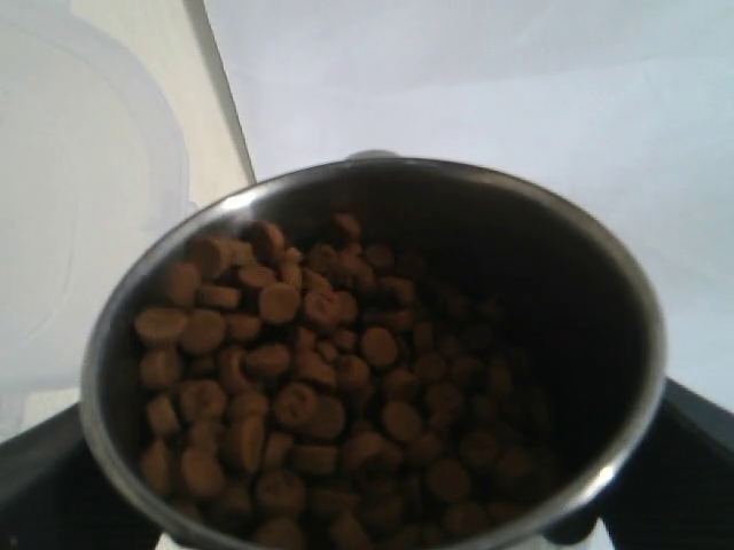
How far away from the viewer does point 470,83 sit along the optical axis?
1.098 feet

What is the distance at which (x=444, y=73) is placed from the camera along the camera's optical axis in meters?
0.34

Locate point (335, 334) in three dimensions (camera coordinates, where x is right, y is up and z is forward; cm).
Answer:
(-0.6, -1.5, 10.3)

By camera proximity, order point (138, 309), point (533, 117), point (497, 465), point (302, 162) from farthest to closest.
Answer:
point (302, 162), point (533, 117), point (138, 309), point (497, 465)

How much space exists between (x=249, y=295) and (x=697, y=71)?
0.27 metres

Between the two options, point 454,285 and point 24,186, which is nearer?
point 454,285

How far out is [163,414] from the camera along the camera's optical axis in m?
0.09

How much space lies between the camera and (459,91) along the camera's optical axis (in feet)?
1.11

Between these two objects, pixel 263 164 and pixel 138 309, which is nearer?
pixel 138 309

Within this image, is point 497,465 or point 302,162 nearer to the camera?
point 497,465

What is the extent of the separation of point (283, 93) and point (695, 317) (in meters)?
0.29

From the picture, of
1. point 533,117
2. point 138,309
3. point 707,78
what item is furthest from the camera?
point 533,117

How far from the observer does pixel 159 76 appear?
36.0cm

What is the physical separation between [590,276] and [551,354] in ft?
0.06

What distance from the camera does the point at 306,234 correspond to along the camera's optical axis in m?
0.12

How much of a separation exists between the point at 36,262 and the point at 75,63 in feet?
0.36

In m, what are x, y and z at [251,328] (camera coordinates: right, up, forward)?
(-0.020, -0.013, 0.100)

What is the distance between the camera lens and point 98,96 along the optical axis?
320mm

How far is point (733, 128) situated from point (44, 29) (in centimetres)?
35.1

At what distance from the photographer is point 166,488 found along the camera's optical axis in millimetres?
78

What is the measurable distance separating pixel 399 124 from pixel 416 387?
29.0 cm

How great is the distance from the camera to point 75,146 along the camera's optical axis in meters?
0.31

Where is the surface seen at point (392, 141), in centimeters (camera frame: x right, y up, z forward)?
(1.7, 7.3, 37.0)
